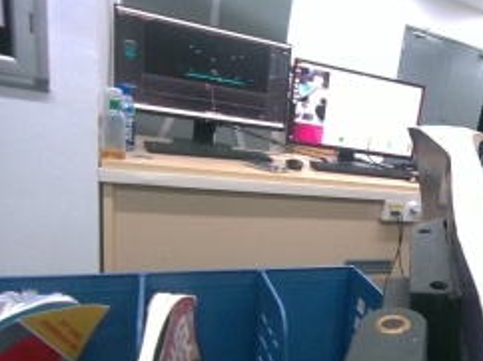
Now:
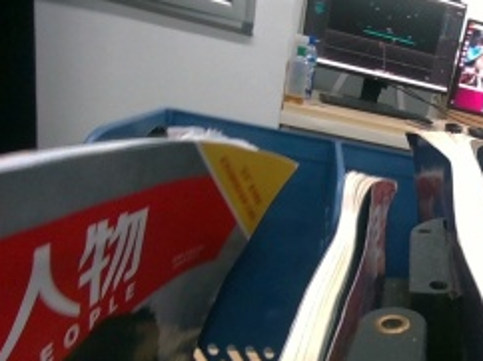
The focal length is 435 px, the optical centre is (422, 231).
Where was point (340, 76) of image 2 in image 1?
[166, 120]
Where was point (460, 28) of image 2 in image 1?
[288, 67]
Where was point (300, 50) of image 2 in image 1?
[113, 104]
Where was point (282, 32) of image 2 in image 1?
[87, 87]
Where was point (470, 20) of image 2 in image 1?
[296, 59]
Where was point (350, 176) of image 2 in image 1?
[156, 297]
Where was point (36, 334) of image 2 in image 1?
out of view
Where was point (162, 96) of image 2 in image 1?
out of view
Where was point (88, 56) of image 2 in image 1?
out of view
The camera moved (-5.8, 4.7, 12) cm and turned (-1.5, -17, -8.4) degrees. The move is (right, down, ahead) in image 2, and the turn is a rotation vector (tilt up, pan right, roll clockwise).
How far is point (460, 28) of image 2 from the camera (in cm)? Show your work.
Same point in image 1: (288, 67)
Lens distortion: small
Corrected for the turn = (288, 67) rotated by (1.5, 17, 8.4) degrees = (445, 52)
Shift in y = 52 - 28 = 24 px
Pixels from centre = 52 - 231 = -179 px
Depth = (focal length × move down - pixels from centre × move ahead) / shift = (435 × 4.7 - (-179) × 12) / 24 = (2044.5 - (-2148)) / 24 = 4192.5 / 24 = 174.7 cm
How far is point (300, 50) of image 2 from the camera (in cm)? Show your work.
Same point in image 1: (113, 104)
Lens distortion: small
Corrected for the turn = (113, 104) rotated by (1.5, 17, 8.4) degrees = (294, 80)
Shift in y = 80 - 50 = 30 px
Pixels from centre = 80 - 231 = -151 px
Depth = (focal length × move down - pixels from centre × move ahead) / shift = (435 × 4.7 - (-151) × 12) / 30 = (2044.5 - (-1812)) / 30 = 3856.5 / 30 = 128.6 cm
